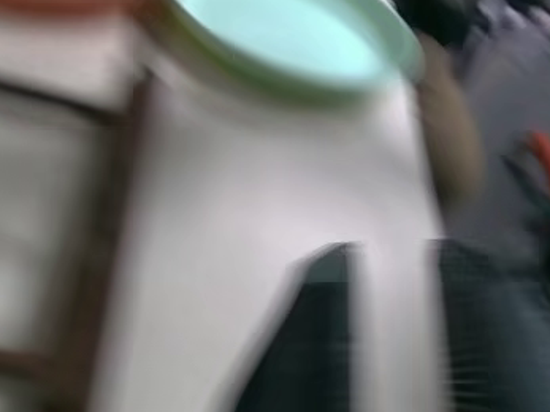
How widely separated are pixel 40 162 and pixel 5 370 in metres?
0.114

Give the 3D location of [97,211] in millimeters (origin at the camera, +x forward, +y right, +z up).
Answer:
(298, -81, -3)

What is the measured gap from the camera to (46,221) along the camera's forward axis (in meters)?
0.285

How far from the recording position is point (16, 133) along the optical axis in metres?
0.319

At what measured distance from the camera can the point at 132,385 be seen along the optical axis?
0.786 ft

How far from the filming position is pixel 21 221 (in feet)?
0.922

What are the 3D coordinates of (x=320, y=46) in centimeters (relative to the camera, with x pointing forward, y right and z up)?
(49.1, 3.7, 12.5)

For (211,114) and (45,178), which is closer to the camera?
(45,178)

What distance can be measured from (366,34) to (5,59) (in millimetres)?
296

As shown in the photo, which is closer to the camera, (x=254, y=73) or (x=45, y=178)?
(x=45, y=178)

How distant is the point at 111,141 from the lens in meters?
0.337

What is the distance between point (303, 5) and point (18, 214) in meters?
0.333

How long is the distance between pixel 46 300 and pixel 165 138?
12.5 cm

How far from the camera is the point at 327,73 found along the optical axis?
464mm

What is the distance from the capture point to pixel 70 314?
253mm

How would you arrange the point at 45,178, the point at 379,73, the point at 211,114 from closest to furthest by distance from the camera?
the point at 45,178
the point at 211,114
the point at 379,73

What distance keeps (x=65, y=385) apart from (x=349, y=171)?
21.7 centimetres

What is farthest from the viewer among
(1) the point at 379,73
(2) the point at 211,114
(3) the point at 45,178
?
(1) the point at 379,73

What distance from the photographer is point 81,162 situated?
1.046ft

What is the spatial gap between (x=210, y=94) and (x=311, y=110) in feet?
0.235

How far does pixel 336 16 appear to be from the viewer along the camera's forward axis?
54.1cm

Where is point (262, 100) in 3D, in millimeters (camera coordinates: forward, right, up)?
(412, -7, 69)
